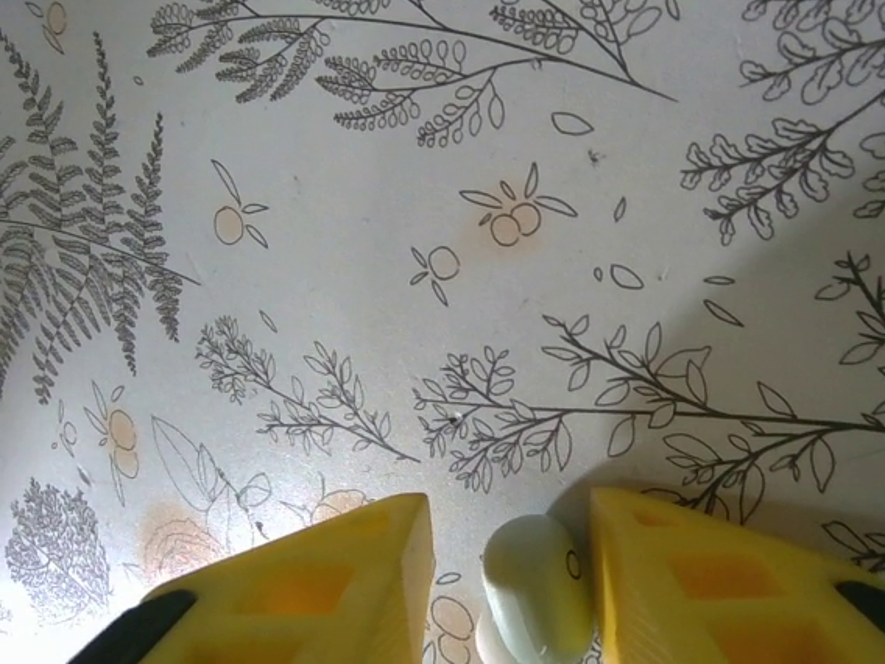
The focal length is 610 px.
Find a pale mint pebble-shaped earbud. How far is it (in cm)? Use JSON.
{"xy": [538, 593], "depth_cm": 8.9}
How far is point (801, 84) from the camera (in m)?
0.075
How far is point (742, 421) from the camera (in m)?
0.083
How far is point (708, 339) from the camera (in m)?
0.083
